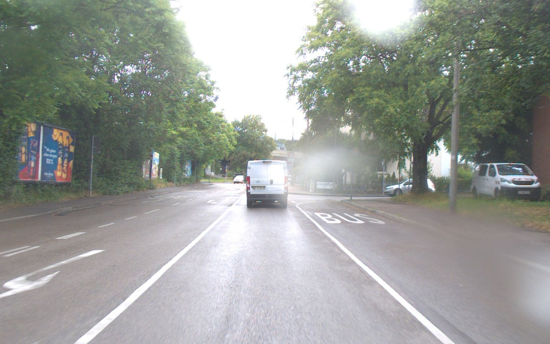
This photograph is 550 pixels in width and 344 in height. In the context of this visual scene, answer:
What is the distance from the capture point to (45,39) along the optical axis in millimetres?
18403

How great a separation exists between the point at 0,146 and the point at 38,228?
725 cm

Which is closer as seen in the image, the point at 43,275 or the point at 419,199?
the point at 43,275

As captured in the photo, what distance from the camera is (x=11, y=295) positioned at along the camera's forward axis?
710 centimetres

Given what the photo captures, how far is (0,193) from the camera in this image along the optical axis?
1983cm

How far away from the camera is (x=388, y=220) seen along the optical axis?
1984 centimetres

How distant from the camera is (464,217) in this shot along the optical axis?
19.4 m

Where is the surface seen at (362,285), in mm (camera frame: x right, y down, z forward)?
(1258, 1557, 7943)

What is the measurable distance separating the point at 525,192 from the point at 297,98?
1490 centimetres

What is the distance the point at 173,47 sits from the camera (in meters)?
17.3

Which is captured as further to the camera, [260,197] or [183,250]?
[260,197]

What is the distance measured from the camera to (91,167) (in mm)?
30831

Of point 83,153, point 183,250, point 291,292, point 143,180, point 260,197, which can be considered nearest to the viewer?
point 291,292

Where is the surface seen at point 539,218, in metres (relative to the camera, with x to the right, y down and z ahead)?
(7.99, 1.35, 16.52)

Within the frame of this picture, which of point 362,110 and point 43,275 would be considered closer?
point 43,275

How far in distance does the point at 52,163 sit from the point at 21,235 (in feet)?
48.1

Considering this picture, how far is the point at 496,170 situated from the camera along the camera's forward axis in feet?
85.9

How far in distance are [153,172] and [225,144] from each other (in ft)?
85.6

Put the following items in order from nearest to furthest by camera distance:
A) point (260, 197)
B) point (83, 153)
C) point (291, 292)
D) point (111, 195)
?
point (291, 292)
point (260, 197)
point (83, 153)
point (111, 195)

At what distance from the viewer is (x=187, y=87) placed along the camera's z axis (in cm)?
3504

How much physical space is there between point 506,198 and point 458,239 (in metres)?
12.8

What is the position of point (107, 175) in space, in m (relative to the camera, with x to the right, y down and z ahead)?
(-10.71, 0.20, 35.69)

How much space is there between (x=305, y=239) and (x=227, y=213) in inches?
382
